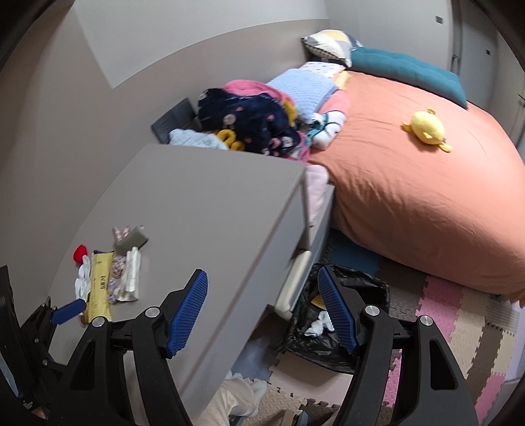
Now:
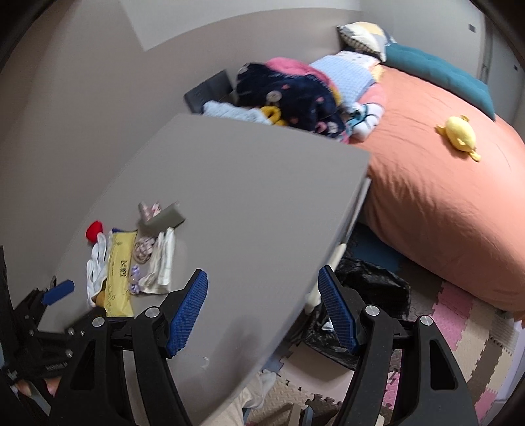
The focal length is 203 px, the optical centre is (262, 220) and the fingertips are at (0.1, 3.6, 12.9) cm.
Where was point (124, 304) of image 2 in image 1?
[104, 312]
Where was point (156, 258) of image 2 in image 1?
[125, 271]
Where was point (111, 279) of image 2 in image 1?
[94, 291]
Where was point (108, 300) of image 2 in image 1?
[91, 309]
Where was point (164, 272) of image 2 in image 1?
[130, 281]
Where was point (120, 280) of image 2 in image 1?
[100, 292]
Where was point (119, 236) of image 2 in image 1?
[99, 256]
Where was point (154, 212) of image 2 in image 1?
[124, 234]
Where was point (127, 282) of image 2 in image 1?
[106, 294]
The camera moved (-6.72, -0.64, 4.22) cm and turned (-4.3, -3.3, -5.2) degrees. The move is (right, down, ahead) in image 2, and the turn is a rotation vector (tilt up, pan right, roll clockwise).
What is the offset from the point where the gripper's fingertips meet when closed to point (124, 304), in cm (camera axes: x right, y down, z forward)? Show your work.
Same point in image 1: (104, 312)
Lens distortion: too large to triangulate
Depth ≈ 20.7 cm
Right of the camera ≈ -18.5 cm
Down from the camera ≈ 11.3 cm
From the fingertips = (right, down, depth) − fingertips = (-18.5, 11.3, 20.7) − (0.1, 3.6, 12.9) = (-18.6, 7.7, 7.8) cm
Between the fingers? no
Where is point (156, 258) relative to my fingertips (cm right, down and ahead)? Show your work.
Same point in image 1: (125, 271)
Lens distortion: too large to triangulate
Depth ≈ 22.4 cm
Right of the camera ≈ -13.3 cm
Down from the camera ≈ 4.7 cm
From the fingertips = (right, down, depth) − fingertips = (-13.3, 4.7, 22.4) − (0.1, 3.6, 12.9) = (-13.4, 1.1, 9.5) cm
Between the fingers? no
